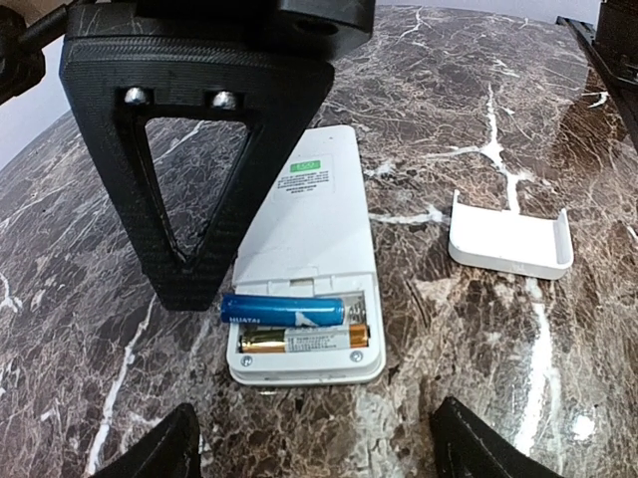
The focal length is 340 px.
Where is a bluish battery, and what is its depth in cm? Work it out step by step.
Position in the image: (273, 311)
Opposite edges: (221, 309), (344, 314)
Apparent size = √((344 − 221)² + (314 − 309)²) = 123 px
Actual size ≈ 4.1 cm
Distance = focal length × actual size / apparent size = 340 × 4.1 / 123 = 11.3 cm
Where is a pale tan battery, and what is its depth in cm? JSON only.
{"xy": [284, 341], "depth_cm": 11.0}
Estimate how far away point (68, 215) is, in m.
0.217
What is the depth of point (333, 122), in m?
0.221
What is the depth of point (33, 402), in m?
0.118
